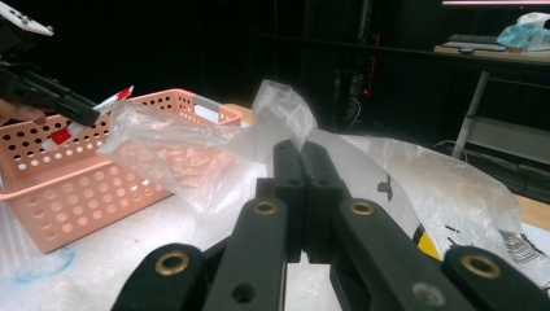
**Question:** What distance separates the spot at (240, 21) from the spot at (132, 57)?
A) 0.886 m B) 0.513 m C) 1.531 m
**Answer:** B) 0.513 m

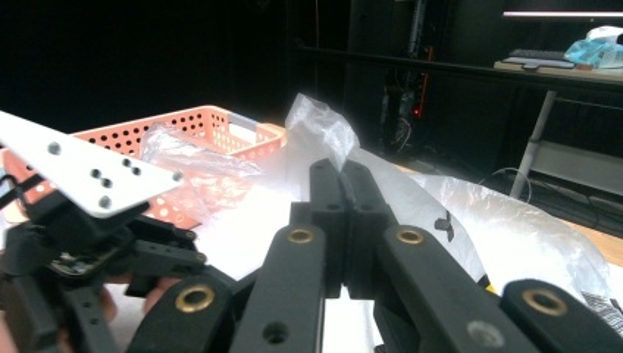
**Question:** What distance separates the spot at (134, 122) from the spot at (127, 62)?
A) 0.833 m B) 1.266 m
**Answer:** A) 0.833 m

